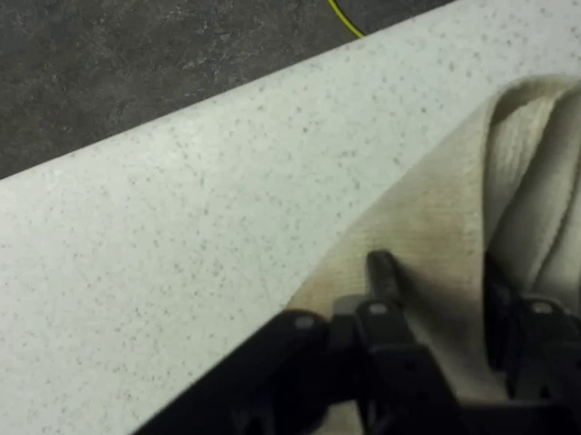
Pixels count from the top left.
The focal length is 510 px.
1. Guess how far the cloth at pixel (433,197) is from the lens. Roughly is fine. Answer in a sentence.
The cloth at pixel (433,197) lies at roughly 0.15 m from the camera.
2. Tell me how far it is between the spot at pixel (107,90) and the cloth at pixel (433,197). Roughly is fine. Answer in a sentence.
The spot at pixel (107,90) and the cloth at pixel (433,197) sit about 1.43 m from each other.
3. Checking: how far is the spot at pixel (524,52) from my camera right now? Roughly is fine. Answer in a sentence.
Judging by eye, the spot at pixel (524,52) is 0.16 m from the camera.
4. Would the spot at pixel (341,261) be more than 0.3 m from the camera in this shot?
No
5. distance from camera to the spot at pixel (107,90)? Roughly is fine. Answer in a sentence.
From the viewpoint of this photo, the spot at pixel (107,90) is 1.43 m away.
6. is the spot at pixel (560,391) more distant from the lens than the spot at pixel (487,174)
No
